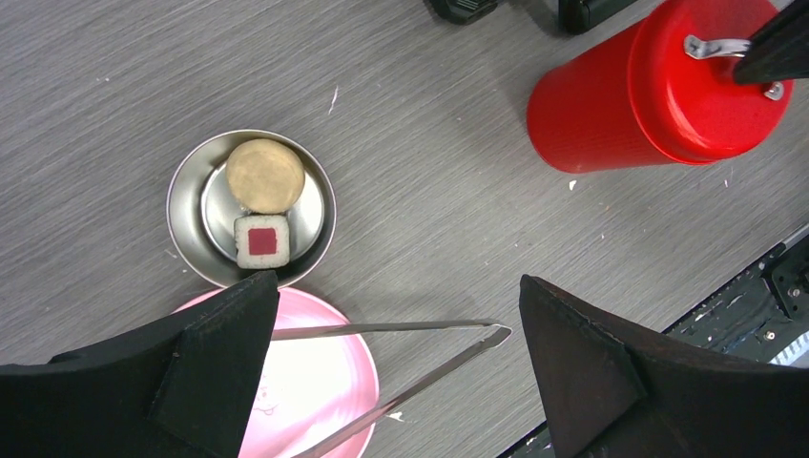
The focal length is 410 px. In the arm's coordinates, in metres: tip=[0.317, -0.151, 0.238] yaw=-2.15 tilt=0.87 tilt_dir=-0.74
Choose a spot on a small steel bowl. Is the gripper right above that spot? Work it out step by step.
Small steel bowl: at (185, 204)
Spot straight below the gripper: (354, 246)
Gap right in the picture ≈ -0.129 m
Gap up in the picture ≈ 0.034 m
Picture right, in the arm's axes = (cos(yaw), sin(yaw)) = (cos(-2.15), sin(-2.15)) = (-0.547, -0.837)
Picture up, in the arm's axes = (-sin(yaw), cos(yaw)) = (0.837, -0.547)
Move = gap right * picture right + gap up * picture up = -0.129 * (-0.547, -0.837) + 0.034 * (0.837, -0.547) = (0.099, 0.089) m
Goal = tip + move = (0.317, -0.151) + (0.099, 0.089) = (0.416, -0.062) m
Distance to move = sqrt(0.099^2 + 0.089^2) = 0.133 m
Lined up (within 0.02 m)? 0.133 >= 0.02, so no
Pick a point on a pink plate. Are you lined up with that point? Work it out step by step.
Pink plate: at (316, 391)
Spot straight below the gripper: (354, 246)
Gap right in the picture ≈ -0.033 m
Gap up in the picture ≈ -0.128 m
Picture right, in the arm's axes = (cos(yaw), sin(yaw)) = (cos(-2.15), sin(-2.15)) = (-0.547, -0.837)
Picture up, in the arm's axes = (-sin(yaw), cos(yaw)) = (0.837, -0.547)
Move = gap right * picture right + gap up * picture up = -0.033 * (-0.547, -0.837) + (-0.128) * (0.837, -0.547) = (-0.089, 0.098) m
Goal = tip + move = (0.317, -0.151) + (-0.089, 0.098) = (0.228, -0.053) m
Distance to move = sqrt((-0.089)^2 + 0.098^2) = 0.132 m
Lined up (within 0.02 m)? 0.132 >= 0.02, so no
